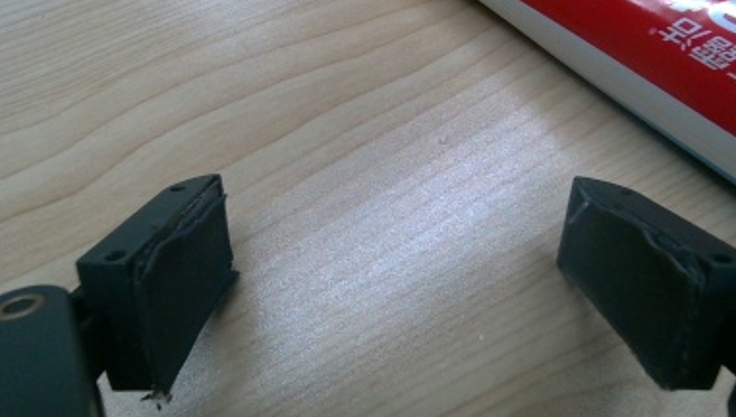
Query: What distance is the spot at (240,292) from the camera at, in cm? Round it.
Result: 10
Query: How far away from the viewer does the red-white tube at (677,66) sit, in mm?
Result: 100
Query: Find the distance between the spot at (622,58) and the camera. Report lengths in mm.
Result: 108
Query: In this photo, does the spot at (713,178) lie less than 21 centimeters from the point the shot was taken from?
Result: yes
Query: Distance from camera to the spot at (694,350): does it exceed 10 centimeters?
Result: no
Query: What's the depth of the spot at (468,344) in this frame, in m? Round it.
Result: 0.10
